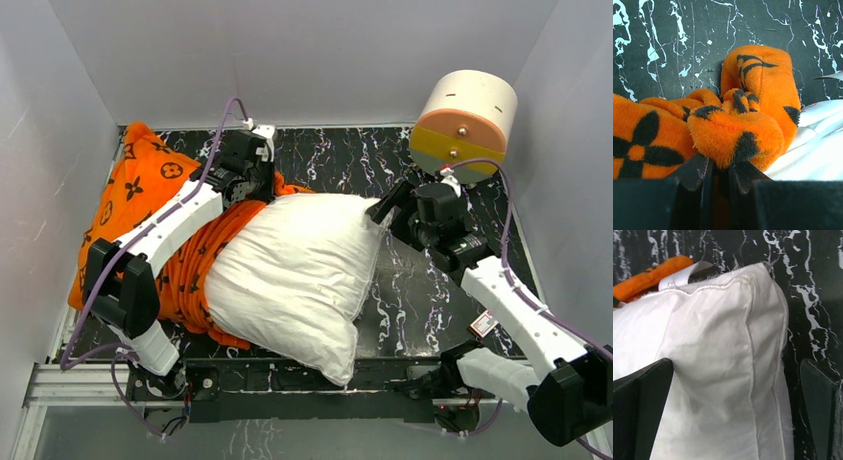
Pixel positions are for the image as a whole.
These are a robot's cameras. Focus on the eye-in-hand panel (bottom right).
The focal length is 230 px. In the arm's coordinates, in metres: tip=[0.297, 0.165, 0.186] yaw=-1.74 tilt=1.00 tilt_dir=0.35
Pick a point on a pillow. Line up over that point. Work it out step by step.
Pillow: at (703, 323)
Spot straight below the gripper: (735, 363)
Offset right in the image ≈ -0.009 m
Offset up in the image ≈ 0.026 m
Image right, in the arm's axes = (cos(yaw), sin(yaw)) = (cos(-1.74), sin(-1.74)) = (-0.168, -0.986)
Image up, in the arm's axes = (-sin(yaw), cos(yaw)) = (0.986, -0.168)
Move = offset right × image right + offset up × image up = -0.009 × (-0.168, -0.986) + 0.026 × (0.986, -0.168) = (0.027, 0.005) m
Target = tip + move = (0.297, 0.165) + (0.027, 0.005) = (0.324, 0.170) m
Distance to move = √(0.027² + 0.005²) = 0.027 m
Lined up already (within 0.02 m)? 0.027 ≥ 0.02, so no
